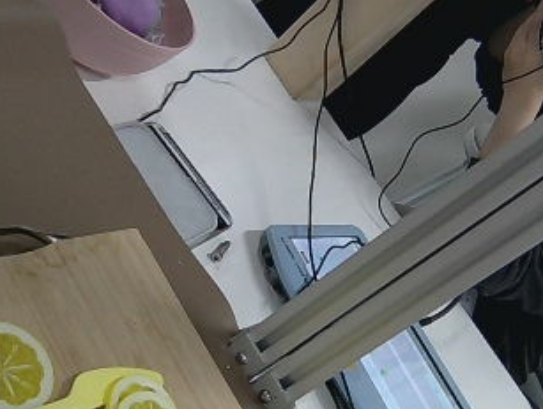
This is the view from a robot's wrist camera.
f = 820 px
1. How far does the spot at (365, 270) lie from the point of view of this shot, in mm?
The camera is 558 millimeters from the spot at (365, 270).
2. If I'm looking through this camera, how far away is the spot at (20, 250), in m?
About 0.534 meters.
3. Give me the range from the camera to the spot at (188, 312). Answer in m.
About 0.604 meters from the camera.
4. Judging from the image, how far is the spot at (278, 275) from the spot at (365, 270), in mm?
~348 millimeters
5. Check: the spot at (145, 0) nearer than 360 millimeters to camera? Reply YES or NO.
NO
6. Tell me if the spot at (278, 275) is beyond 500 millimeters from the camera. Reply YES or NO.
YES
